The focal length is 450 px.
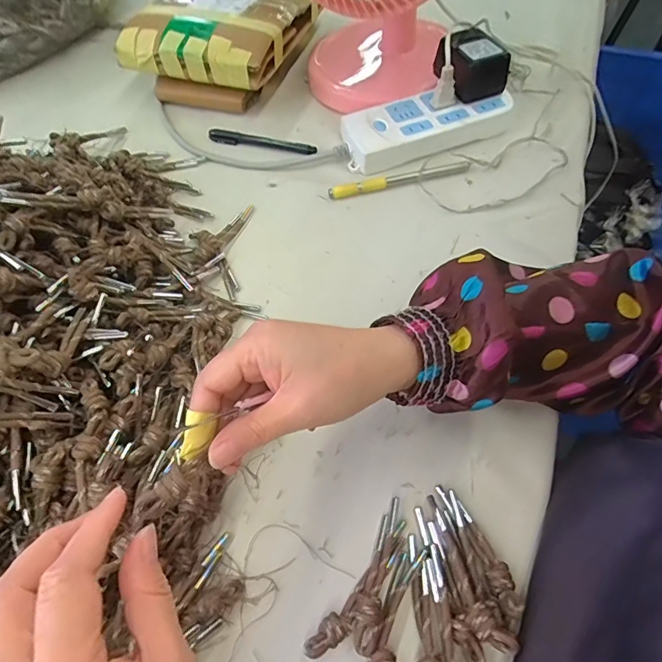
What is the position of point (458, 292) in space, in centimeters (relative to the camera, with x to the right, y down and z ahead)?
(7.7, -2.3, 26.7)

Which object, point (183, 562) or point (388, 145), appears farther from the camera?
point (388, 145)

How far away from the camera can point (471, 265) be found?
0.27 metres

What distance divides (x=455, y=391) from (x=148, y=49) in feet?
1.76

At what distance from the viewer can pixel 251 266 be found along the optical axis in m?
0.43

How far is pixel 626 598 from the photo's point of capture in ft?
0.74

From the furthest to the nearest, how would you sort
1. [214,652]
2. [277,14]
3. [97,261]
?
[277,14] > [97,261] > [214,652]

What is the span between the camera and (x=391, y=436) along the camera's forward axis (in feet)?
1.09

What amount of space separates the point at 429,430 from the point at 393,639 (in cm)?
13.3

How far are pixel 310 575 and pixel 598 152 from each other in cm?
106.5

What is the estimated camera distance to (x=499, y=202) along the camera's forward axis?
434mm

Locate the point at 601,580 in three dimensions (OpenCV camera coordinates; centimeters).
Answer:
(14.8, 13.7, 24.4)

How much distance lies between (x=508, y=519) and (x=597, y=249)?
98.1 cm

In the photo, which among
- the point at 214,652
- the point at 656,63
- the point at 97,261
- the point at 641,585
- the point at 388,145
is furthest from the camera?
the point at 656,63

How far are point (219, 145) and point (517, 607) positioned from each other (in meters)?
0.52

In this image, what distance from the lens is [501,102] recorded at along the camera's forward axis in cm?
48.4

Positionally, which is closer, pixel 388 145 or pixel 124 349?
pixel 124 349

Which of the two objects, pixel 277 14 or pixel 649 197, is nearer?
pixel 277 14

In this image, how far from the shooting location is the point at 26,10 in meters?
0.59

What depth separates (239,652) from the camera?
27.0cm

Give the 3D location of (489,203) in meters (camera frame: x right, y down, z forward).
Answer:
(0.155, -0.125, 0.436)

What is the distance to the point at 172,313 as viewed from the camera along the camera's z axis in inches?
15.13

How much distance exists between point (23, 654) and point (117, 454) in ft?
0.51
